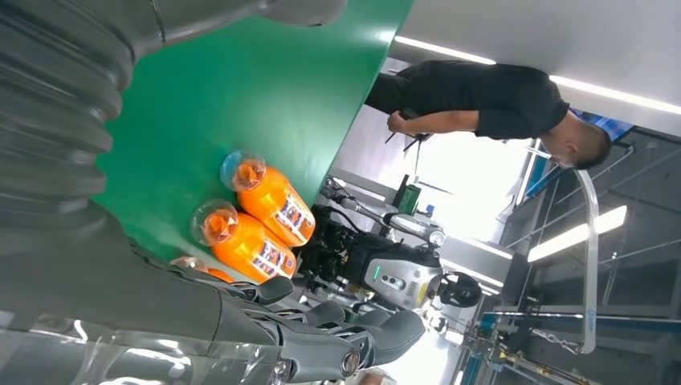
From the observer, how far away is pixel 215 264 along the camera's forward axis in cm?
48.9

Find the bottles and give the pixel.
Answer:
(258, 225)
